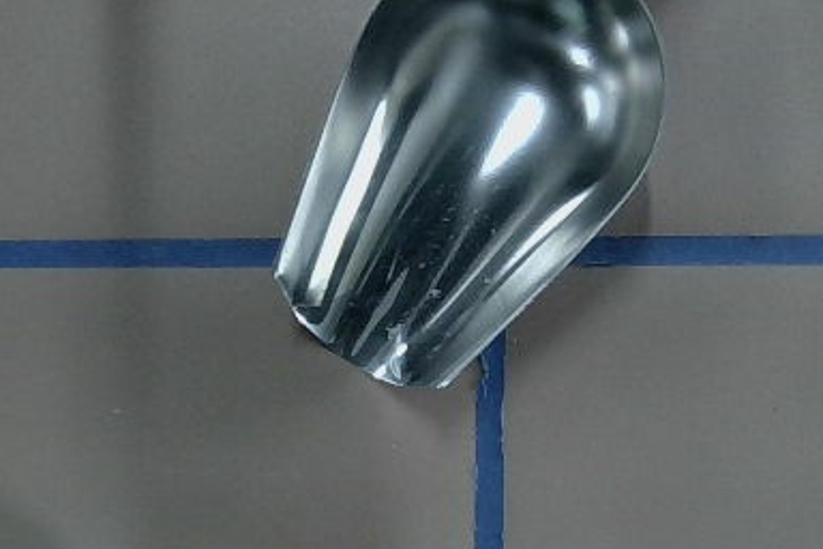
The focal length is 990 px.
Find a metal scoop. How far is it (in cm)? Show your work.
Pixel: (498, 114)
Edges: (358, 44), (645, 169)
Span in the image = √((645 − 358)² + (169 − 44)²) = 313 px
Physical span ≈ 9.6 cm
Depth = focal length × physical span ÷ span in the image = 990 × 9.6 ÷ 313 = 30.4 cm
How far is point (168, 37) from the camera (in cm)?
35.1
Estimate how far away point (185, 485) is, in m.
0.353
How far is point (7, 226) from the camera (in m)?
0.357
